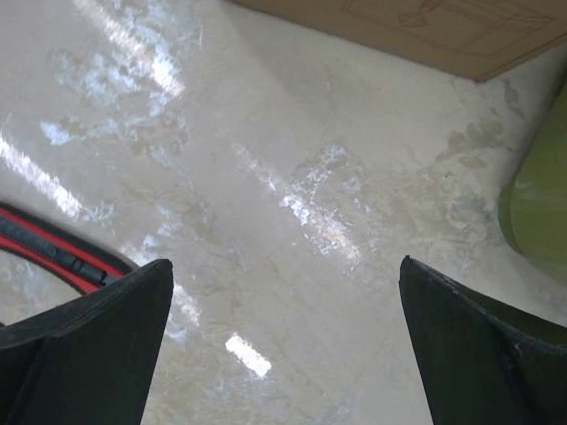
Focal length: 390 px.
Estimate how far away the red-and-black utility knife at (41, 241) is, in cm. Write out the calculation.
True size: about 3.0 cm
Endpoints: (32, 261), (50, 224)
Size in pixels = sqrt((50 - 32)^2 + (261 - 224)^2) = 41 px
Depth = focal length * true size / size in pixels = 390 * 3.0 / 41 = 28.5 cm
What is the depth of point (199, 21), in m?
0.322
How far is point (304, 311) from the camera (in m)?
0.344
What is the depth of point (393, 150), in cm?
35.2
